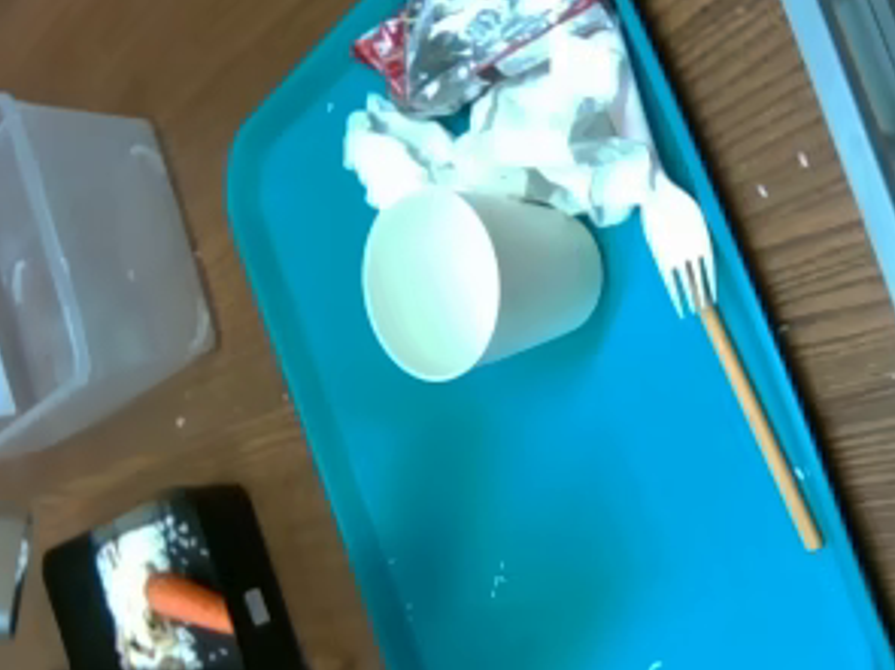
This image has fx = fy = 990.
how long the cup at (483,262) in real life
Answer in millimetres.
Roughly 98 millimetres
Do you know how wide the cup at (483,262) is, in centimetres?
Roughly 6.7 centimetres
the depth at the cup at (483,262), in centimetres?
Roughly 36.7 centimetres
